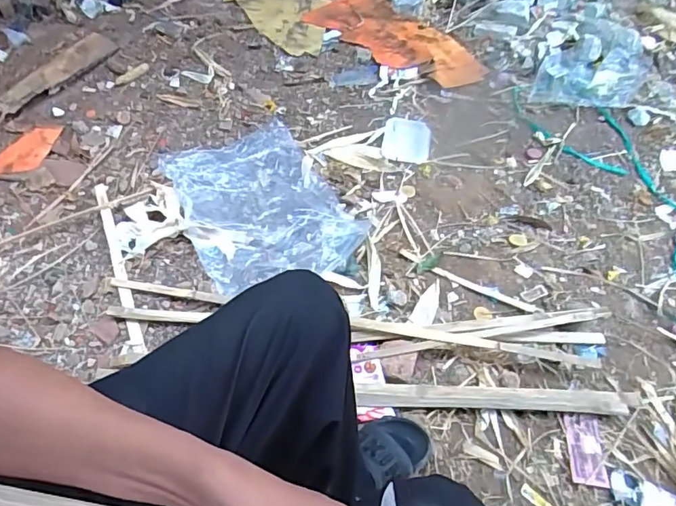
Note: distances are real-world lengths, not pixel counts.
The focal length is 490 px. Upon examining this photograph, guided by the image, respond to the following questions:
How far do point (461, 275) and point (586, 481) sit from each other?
44.4cm

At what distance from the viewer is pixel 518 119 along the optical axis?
1403 millimetres

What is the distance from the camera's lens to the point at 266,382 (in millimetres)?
440

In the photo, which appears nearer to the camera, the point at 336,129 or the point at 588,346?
the point at 588,346

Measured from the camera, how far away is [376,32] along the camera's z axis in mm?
1608

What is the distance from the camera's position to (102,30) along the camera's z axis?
1.660 meters

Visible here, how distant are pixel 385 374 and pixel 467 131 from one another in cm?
75.5

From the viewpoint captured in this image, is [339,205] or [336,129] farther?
[336,129]

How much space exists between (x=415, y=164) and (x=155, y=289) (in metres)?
0.711

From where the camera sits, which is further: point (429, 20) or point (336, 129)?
point (429, 20)

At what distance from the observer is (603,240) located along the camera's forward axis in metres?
1.144

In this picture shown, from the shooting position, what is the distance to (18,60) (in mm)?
1590

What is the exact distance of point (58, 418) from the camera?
0.999 ft

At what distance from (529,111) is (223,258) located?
0.941 meters

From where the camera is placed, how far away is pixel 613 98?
1.395 metres

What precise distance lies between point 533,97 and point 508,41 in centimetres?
26.6

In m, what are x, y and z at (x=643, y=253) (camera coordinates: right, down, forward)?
(0.663, 0.002, 1.123)

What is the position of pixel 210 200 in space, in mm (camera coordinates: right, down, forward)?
(-313, -129, 1201)

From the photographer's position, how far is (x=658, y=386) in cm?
93.4

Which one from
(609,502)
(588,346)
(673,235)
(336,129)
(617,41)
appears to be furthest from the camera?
(617,41)

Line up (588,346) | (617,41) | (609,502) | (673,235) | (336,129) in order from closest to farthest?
(609,502) < (588,346) < (673,235) < (336,129) < (617,41)

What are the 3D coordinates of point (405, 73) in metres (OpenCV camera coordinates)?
(0.200, -0.537, 1.518)

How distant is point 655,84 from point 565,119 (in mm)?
310
